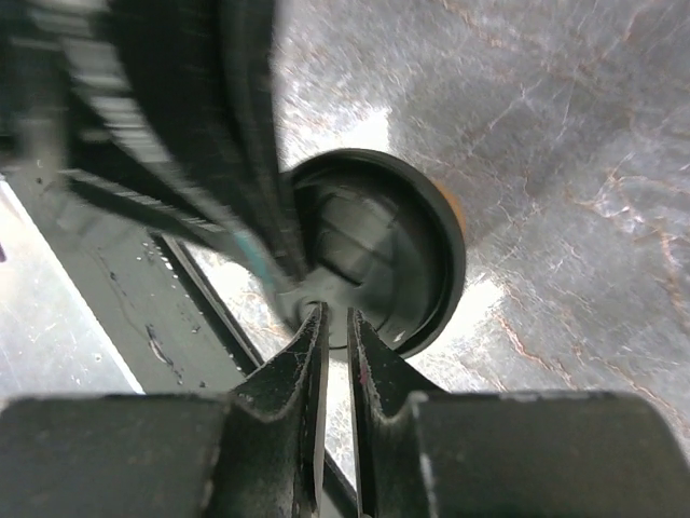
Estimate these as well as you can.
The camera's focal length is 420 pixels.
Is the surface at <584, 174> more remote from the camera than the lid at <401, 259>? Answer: Yes
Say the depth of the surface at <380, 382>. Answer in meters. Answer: It's 0.081 meters away.
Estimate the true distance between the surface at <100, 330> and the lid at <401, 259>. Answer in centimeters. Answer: roughly 36.6 centimeters
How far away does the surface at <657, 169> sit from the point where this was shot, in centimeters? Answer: Close to 19.7 centimeters.
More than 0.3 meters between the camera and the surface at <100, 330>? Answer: Yes
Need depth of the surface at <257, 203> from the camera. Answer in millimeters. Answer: Roughly 116 millimeters from the viewpoint.
